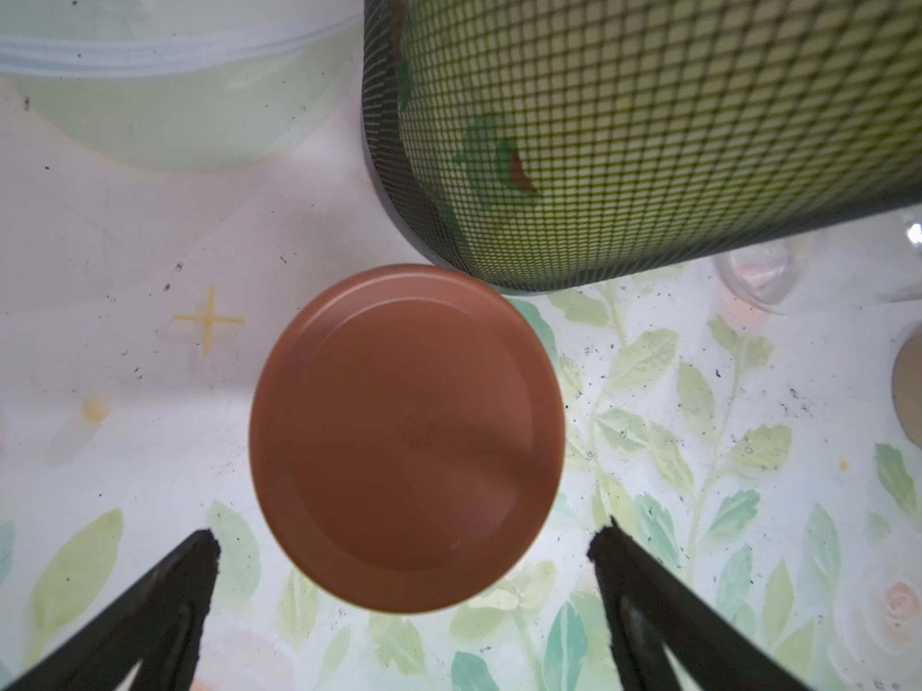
What's the planar correction from the current tool axis to the copper-orange lid? I need it in mm.
Answer: left: 1 mm, up: 29 mm
If the gripper moves 28 mm in the direction it points, is it still short of the copper-orange lid, or not? (yes/no)
Answer: no
